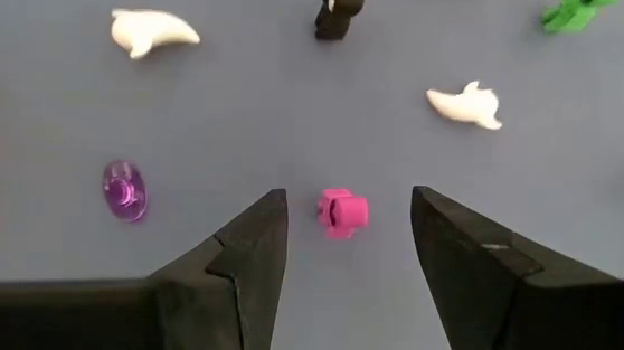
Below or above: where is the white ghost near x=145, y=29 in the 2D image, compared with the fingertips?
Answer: The white ghost near x=145, y=29 appears above the fingertips in the 2D image.
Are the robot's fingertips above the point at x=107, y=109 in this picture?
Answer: Nope.
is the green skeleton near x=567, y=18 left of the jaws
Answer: Nope
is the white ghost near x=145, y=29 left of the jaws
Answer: Yep
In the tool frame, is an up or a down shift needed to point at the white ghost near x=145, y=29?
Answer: In the gripper's own frame, the vertical direction toward the white ghost near x=145, y=29 is up.
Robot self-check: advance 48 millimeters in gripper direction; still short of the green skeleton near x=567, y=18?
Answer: Yep
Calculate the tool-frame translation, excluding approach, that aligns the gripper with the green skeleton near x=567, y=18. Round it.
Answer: It's 12 centimeters to the right and 5 centimeters up.
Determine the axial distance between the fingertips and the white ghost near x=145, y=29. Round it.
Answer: I'd say 5 centimeters.
